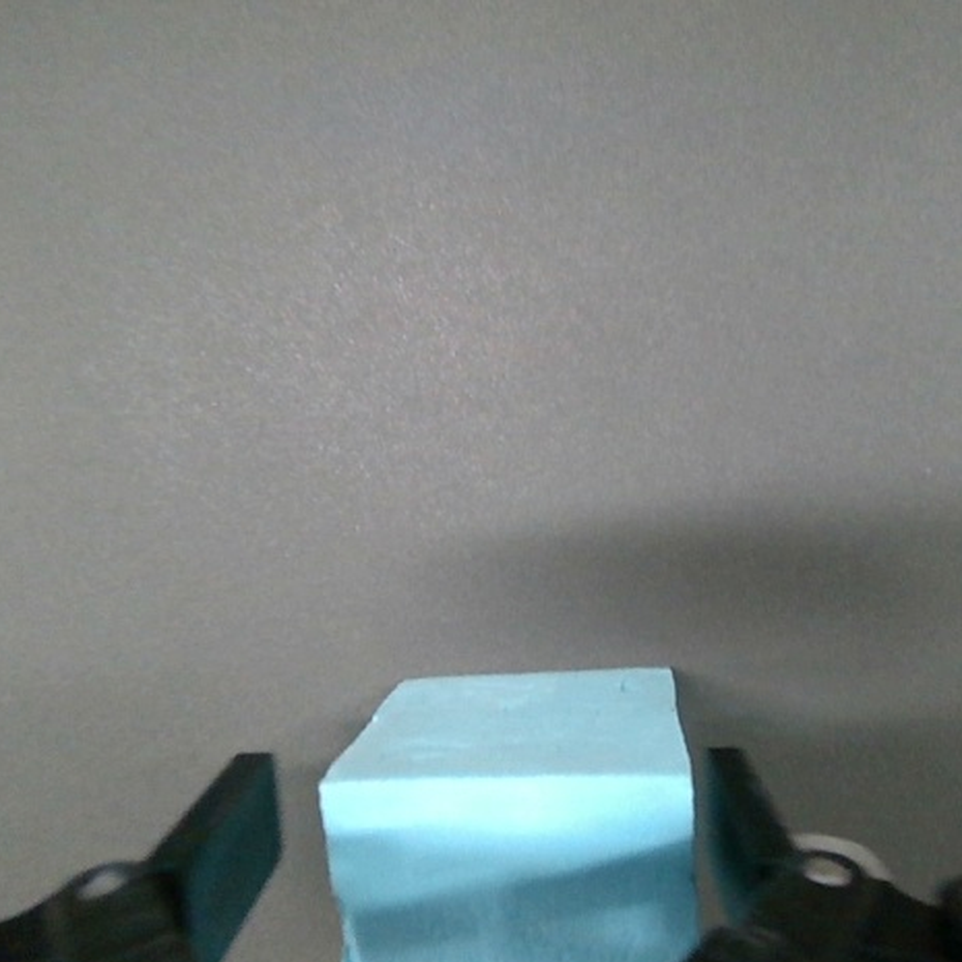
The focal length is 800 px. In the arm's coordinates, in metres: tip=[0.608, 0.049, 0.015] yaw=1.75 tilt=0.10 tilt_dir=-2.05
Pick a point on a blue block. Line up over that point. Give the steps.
Blue block: pixel (518, 826)
Where the gripper would land: (494, 808)
Gap right in the image ≈ 0.010 m
Gap up in the image ≈ 0.015 m, after correcting for the viewing angle (in raw pixels, the point is below the landing spot)
Image right, in the arm's axes = (cos(yaw), sin(yaw)) = (cos(1.75), sin(1.75)) = (-0.178, 0.984)
Image up, in the arm's axes = (-sin(yaw), cos(yaw)) = (-0.984, -0.178)
Move = gap right · image right + gap up · image up = 0.010 · (-0.178, 0.984) + 0.015 · (-0.984, -0.178) = (-0.017, 0.007) m
Target = tip + move = (0.608, 0.049) + (-0.017, 0.007) = (0.591, 0.056) m
Distance to move = √((-0.017)² + 0.007²) = 0.018 m
Lined up before the move (within 0.02 m)? 0.018 < 0.02, so yes
